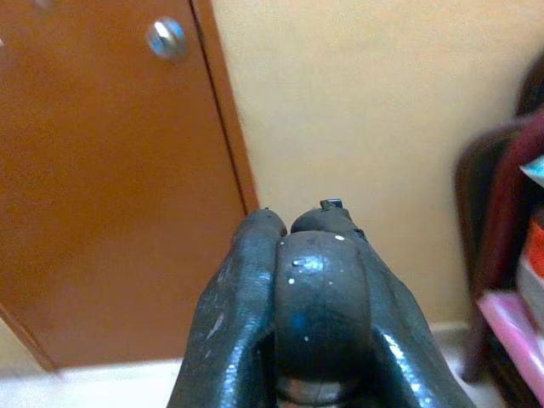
Q1. For this image, determine the depth of pixel column 478, row 24.
A1. ~0.545 m

Q2. Please identify which of pixel column 302, row 173 and pixel column 385, row 90 is nearest the camera.
A2. Pixel column 385, row 90

Q3. i need the depth for pixel column 479, row 376
A3. ~0.826 m

Q4. Tell me how far into the scene pixel column 471, row 72 sits, measured from the camera.
A4. ~0.582 m

Q5. What's the camera's distance to pixel column 399, row 142?
A5. ~0.647 m

Q6. What distance is pixel column 216, row 106 from the camera at?
A6. ~0.627 m

Q7. Could you work out the distance between pixel column 216, row 106 and pixel column 399, row 142?
A7. ~0.348 m

Q8. Let me check the distance from pixel column 478, row 24 to pixel column 385, row 90.
A8. ~0.165 m

